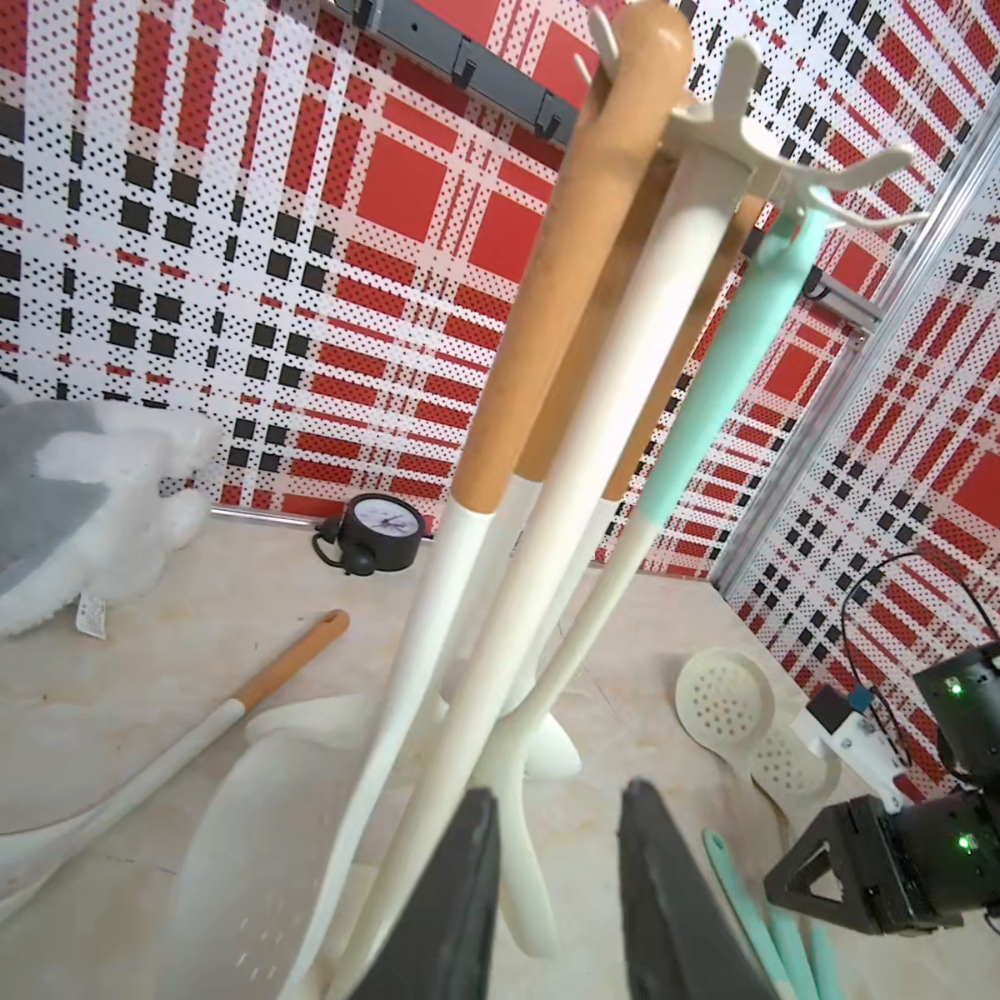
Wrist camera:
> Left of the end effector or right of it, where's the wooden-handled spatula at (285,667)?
left
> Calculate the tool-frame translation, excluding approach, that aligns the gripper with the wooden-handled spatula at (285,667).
21.1 centimeters left, 22.2 centimeters down
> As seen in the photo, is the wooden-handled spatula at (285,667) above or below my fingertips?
above
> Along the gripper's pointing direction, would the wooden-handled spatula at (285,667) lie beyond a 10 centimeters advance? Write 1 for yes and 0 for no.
1
